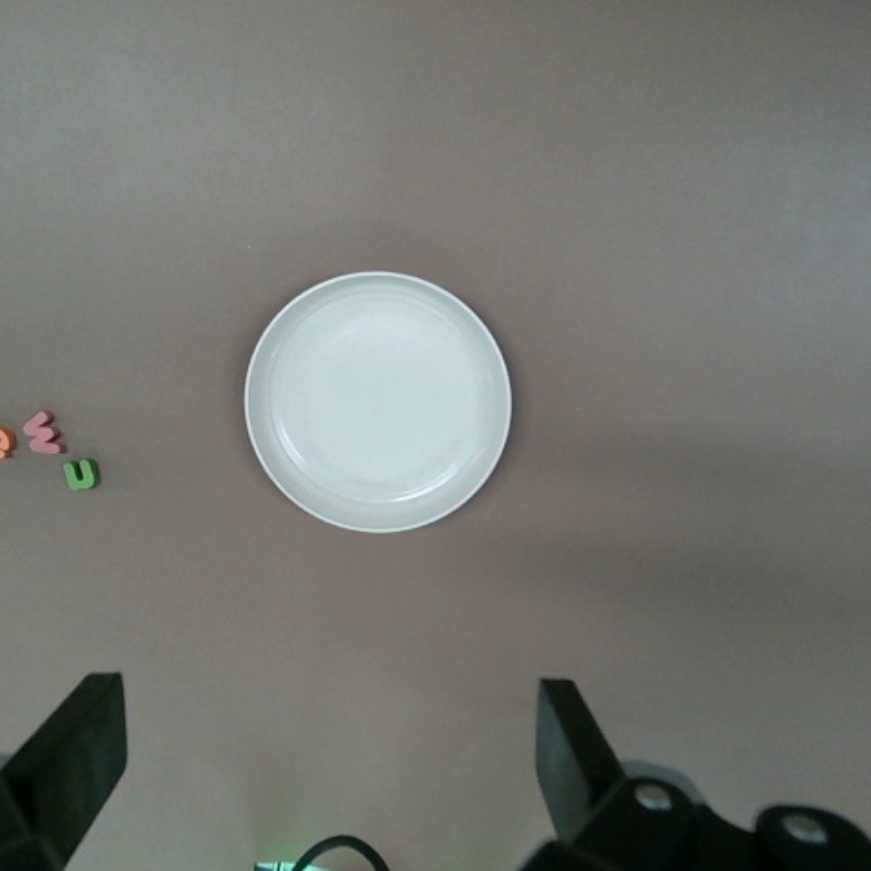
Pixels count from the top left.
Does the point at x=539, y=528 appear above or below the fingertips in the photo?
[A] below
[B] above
[B]
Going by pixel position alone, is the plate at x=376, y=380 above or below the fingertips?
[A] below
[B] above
[B]
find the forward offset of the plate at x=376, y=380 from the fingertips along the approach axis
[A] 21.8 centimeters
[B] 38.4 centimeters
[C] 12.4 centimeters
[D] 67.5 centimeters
[B]
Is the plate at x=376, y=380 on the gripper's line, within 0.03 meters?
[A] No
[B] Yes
[A]
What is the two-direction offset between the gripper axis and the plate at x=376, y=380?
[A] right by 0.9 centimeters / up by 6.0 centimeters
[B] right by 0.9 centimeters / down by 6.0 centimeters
[A]
